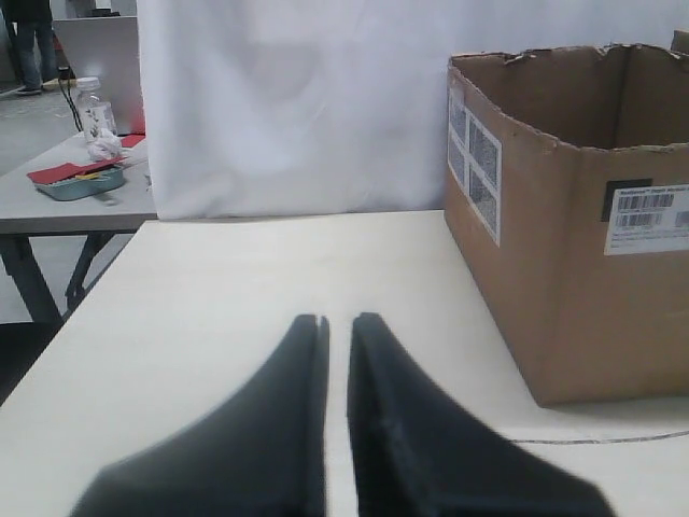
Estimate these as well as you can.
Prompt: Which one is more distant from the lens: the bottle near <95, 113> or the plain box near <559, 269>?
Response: bottle

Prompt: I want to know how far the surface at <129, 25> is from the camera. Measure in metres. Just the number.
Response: 1.149

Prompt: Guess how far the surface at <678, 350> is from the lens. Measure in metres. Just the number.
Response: 0.370

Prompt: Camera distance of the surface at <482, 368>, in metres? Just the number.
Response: 0.428

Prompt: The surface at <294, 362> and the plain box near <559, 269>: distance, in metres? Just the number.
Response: 0.293

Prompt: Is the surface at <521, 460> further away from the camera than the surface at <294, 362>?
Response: no

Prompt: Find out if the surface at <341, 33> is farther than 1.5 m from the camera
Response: no

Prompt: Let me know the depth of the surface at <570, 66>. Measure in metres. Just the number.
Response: 0.617

